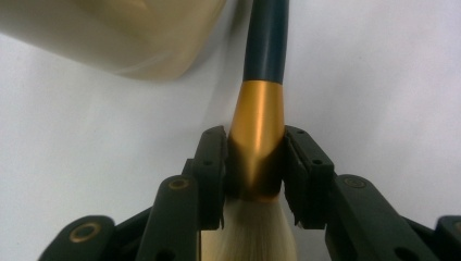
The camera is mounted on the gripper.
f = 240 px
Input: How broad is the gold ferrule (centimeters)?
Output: ~1.8 cm.
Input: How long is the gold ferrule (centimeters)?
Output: ~4.1 cm.
